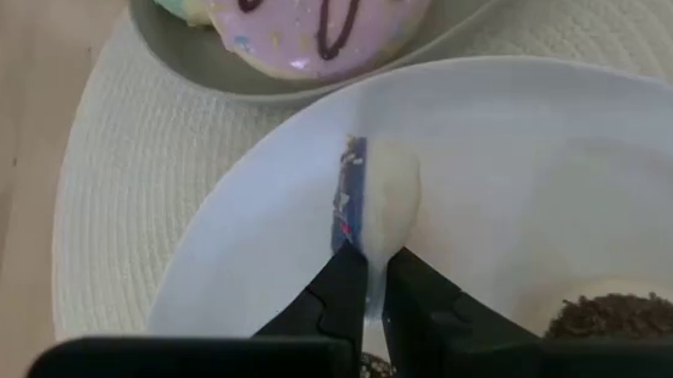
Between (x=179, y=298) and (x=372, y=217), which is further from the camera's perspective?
(x=179, y=298)

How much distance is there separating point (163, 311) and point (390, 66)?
10.8 centimetres

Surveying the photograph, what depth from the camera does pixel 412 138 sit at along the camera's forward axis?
0.422ft

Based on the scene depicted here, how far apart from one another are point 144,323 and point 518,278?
0.141m

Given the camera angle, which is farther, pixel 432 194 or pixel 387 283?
pixel 432 194

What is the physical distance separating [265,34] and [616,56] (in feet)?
0.363

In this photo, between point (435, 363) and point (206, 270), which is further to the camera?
point (206, 270)

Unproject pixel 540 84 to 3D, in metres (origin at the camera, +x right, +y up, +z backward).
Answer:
(0.057, 0.029, -0.110)

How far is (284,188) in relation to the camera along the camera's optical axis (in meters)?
0.136

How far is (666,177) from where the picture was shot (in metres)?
0.102

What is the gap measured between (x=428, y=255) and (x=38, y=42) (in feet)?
0.889

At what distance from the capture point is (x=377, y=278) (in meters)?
0.097

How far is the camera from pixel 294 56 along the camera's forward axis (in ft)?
0.421

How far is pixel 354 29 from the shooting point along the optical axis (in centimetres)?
12.4

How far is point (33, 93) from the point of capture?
23.3 centimetres

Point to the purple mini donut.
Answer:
(355,200)

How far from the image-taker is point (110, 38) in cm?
21.7

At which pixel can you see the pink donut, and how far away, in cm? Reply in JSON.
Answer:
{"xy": [318, 18], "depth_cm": 12.6}

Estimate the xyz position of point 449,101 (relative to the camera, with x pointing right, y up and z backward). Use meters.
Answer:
(0.034, 0.027, -0.121)
